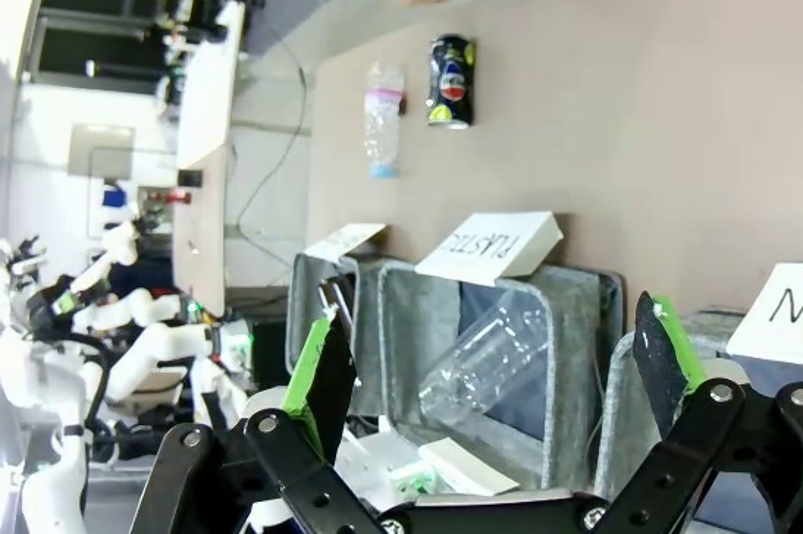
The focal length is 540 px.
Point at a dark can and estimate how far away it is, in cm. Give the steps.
Pixel: (451, 52)
Edges: (450, 128), (452, 34)
Apparent span = sqrt((452 - 450)^2 + (128 - 34)^2) = 94 px
Physical span: about 11.6 cm
Distance = focal length * physical span / apparent span = 540 * 11.6 / 94 = 66.6 cm
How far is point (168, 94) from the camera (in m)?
4.644
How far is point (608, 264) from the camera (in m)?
0.493
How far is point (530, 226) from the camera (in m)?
0.506
